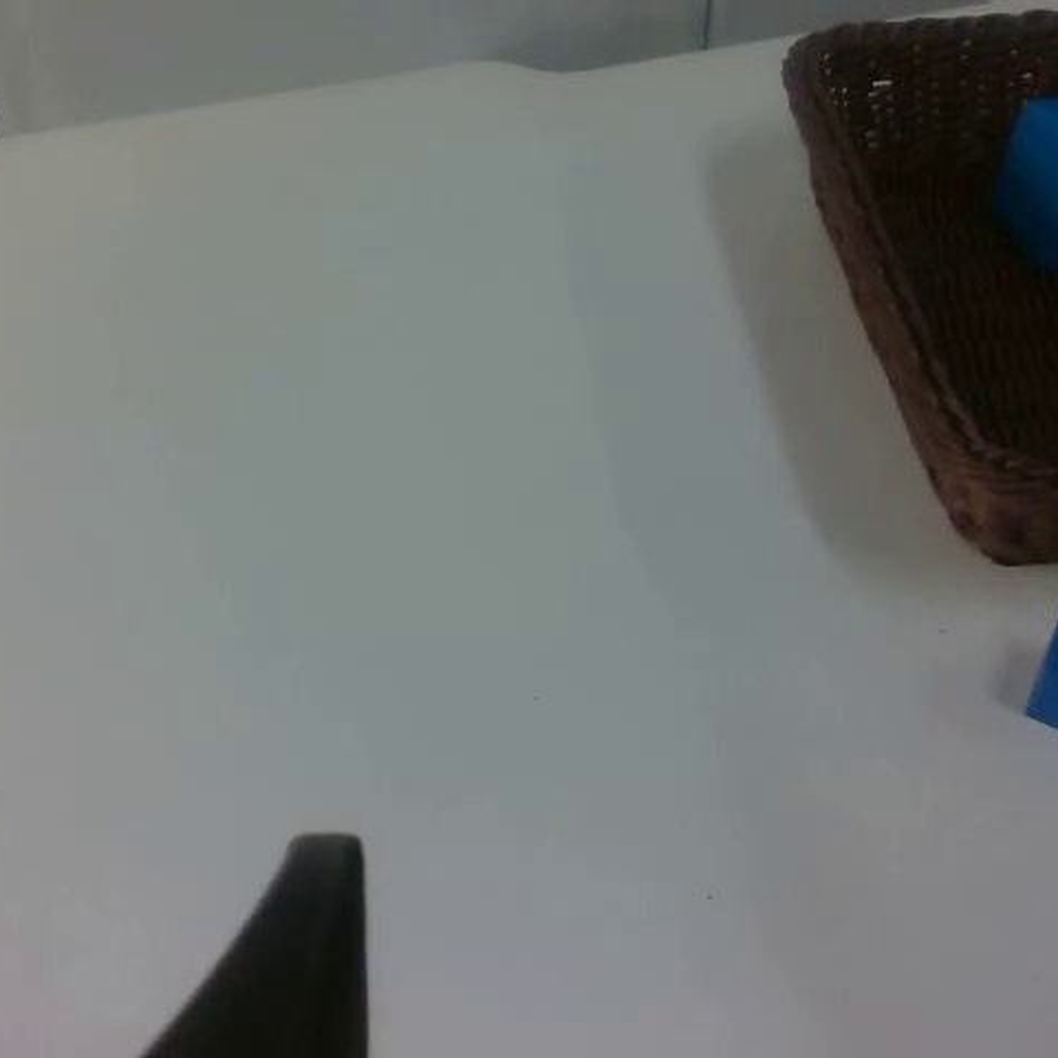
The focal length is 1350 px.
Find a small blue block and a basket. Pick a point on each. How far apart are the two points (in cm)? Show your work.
Small blue block: pixel (1045, 192), depth ≈ 56.7 cm
Basket: pixel (981, 336), depth ≈ 56.4 cm
Difference across the image ≈ 6.6 cm
Depth difference = 56.7 - 56.4 = 0.3 cm
Total distance = √(difference across the image² + depth difference²) = √(6.6² + 0.3²) = 6.6 cm
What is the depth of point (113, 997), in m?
0.414
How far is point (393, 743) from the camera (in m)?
0.467
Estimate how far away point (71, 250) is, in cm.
66.1
